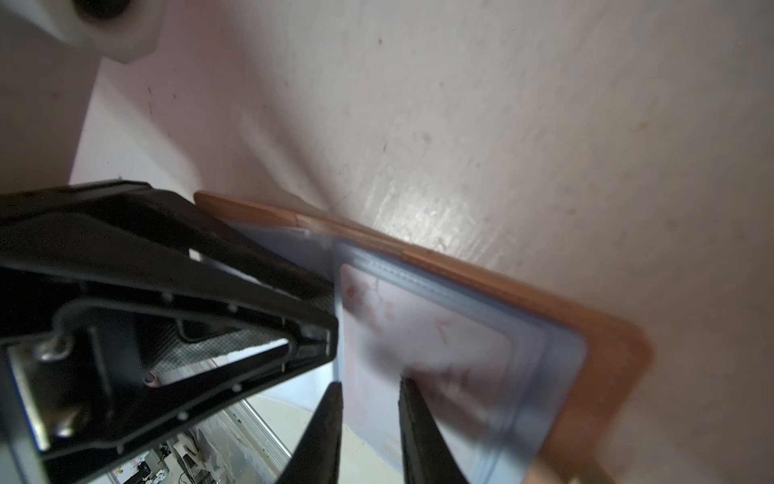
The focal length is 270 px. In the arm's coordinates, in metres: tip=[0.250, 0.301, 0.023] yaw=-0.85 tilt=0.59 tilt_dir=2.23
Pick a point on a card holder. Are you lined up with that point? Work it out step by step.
Card holder: pixel (607, 356)
Spot straight below the gripper: (391, 374)
Error right in the image ≈ 0.055 m
Error up in the image ≈ 0.037 m
Image right, in the arm's axes = (cos(yaw), sin(yaw)) = (cos(-0.85), sin(-0.85)) = (0.660, -0.751)
Image up, in the arm's axes = (-sin(yaw), cos(yaw)) = (0.751, 0.660)
Move = error right * image right + error up * image up = 0.055 * (0.660, -0.751) + 0.037 * (0.751, 0.660) = (0.064, -0.017) m
Target = tip + move = (0.250, 0.301) + (0.064, -0.017) = (0.314, 0.284) m
Length of the move = sqrt(0.064^2 + (-0.017)^2) = 0.066 m
Lined up (within 0.02 m)? 0.066 >= 0.02, so no
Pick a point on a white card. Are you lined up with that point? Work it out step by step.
White card: pixel (431, 334)
Spot straight below the gripper: (391, 374)
Error right in the image ≈ 0.013 m
Error up in the image ≈ 0.024 m
Image right, in the arm's axes = (cos(yaw), sin(yaw)) = (cos(-0.85), sin(-0.85)) = (0.660, -0.751)
Image up, in the arm's axes = (-sin(yaw), cos(yaw)) = (0.751, 0.660)
Move = error right * image right + error up * image up = 0.013 * (0.660, -0.751) + 0.024 * (0.751, 0.660) = (0.027, 0.006) m
Target = tip + move = (0.250, 0.301) + (0.027, 0.006) = (0.277, 0.307) m
Length of the move = sqrt(0.027^2 + 0.006^2) = 0.028 m
Lined up (within 0.02 m)? 0.028 >= 0.02, so no
